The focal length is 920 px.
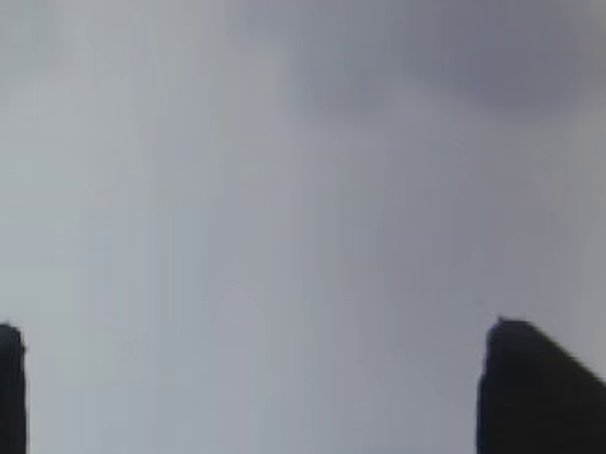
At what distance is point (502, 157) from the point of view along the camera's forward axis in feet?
0.912

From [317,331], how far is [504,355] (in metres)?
0.166

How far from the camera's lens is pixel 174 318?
0.882ft

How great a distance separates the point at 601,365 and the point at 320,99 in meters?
0.117

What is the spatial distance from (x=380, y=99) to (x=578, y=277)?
0.265 feet

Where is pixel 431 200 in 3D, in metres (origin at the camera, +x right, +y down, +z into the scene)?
(0.038, -0.008, 0.276)

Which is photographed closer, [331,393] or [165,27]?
[165,27]

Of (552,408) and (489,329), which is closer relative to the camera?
(552,408)

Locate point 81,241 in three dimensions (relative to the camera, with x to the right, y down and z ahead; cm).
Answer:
(-6.4, 0.4, 26.2)

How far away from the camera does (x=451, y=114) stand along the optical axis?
0.274 meters

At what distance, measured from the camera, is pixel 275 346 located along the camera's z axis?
275mm

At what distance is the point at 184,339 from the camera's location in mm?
270

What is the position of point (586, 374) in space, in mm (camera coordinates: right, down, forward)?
(31, 16, 107)

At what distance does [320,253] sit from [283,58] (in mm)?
58

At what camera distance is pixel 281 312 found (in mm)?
274

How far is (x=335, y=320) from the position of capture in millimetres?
276

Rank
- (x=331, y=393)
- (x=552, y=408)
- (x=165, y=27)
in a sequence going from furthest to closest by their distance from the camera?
(x=331, y=393), (x=165, y=27), (x=552, y=408)

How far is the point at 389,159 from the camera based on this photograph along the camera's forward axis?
273mm

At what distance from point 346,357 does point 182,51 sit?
0.336 feet

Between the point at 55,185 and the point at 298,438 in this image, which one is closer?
the point at 55,185

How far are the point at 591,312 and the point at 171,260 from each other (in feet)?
0.418

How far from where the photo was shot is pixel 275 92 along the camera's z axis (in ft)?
0.869

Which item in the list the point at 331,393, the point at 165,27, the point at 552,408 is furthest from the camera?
the point at 331,393
